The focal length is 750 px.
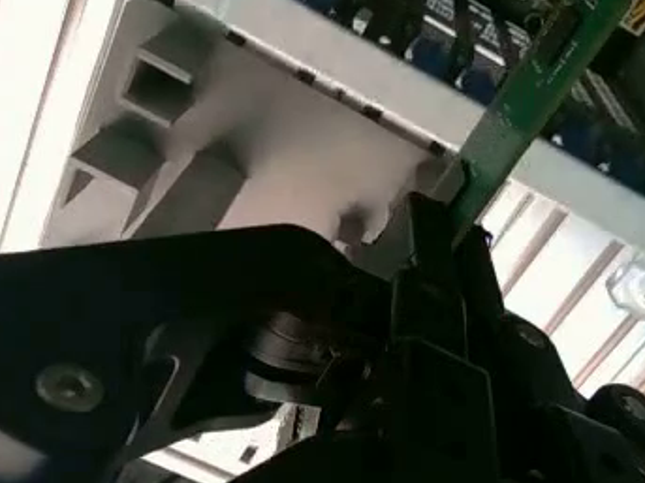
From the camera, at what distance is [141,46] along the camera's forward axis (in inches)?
14.24

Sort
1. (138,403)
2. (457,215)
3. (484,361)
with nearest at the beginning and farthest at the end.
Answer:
1. (138,403)
2. (484,361)
3. (457,215)

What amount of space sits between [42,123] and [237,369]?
0.362m

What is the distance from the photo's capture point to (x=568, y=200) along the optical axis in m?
0.228

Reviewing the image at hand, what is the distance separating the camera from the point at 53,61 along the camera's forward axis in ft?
1.359

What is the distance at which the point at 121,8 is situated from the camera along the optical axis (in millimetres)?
396

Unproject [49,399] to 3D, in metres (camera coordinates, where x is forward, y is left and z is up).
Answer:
(0.075, 0.027, -0.016)

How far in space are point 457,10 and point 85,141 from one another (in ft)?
0.748

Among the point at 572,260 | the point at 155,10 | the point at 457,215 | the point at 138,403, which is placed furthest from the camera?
the point at 572,260

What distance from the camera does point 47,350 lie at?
0.080 meters

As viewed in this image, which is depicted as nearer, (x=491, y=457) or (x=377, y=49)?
(x=491, y=457)

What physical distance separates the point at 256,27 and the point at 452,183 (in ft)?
0.283

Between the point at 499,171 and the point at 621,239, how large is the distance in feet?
0.326

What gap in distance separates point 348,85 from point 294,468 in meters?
0.158

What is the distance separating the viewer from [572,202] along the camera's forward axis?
0.228 metres

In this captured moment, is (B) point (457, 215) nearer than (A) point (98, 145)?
Yes

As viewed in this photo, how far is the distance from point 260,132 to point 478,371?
0.324 meters

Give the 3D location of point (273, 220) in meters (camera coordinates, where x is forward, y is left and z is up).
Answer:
(0.434, 0.027, 0.011)

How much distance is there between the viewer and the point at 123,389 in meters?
0.079

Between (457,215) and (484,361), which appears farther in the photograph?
(457,215)

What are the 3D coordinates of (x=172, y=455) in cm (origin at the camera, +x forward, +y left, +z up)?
(54.9, 11.0, -15.7)

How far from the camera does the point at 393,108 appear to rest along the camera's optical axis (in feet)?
0.732

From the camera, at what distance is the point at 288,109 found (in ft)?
1.320
